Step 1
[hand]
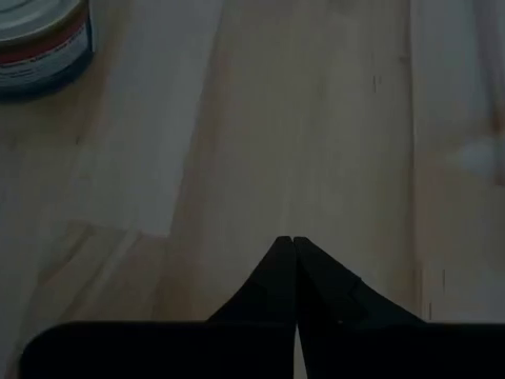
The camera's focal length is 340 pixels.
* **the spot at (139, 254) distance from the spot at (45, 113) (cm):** 7.7
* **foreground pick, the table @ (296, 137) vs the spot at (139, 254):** spot at (139, 254)
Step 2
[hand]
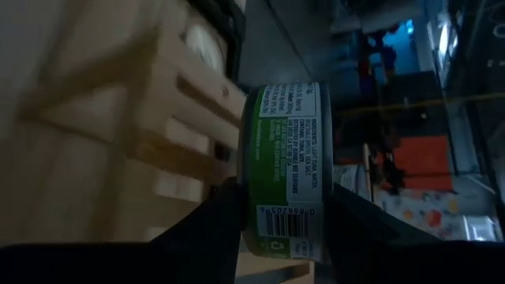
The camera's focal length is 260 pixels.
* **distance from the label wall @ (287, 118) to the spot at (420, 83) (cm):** 373.5
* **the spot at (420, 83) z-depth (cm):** 314.2
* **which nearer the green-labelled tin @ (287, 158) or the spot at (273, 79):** green-labelled tin @ (287, 158)
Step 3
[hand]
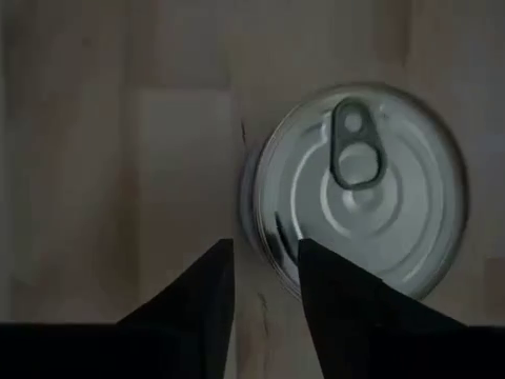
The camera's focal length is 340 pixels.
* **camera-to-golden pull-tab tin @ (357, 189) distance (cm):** 12.3
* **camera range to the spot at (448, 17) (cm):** 18.3
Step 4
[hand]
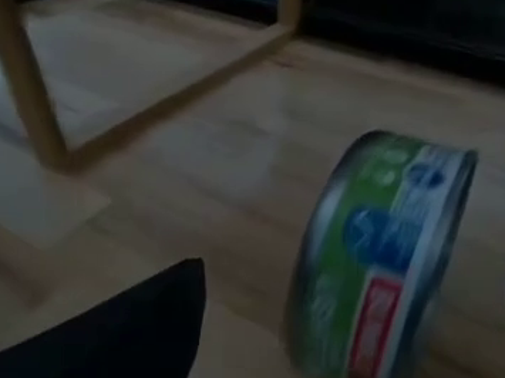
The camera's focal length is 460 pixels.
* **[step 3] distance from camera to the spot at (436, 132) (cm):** 12.9
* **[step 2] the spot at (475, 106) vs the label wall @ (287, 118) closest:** label wall @ (287, 118)
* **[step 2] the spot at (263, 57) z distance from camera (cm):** 239.2
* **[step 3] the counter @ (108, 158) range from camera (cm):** 14.0
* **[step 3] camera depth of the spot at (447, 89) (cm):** 18.3
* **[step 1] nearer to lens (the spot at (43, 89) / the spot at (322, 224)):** spot at (43, 89)
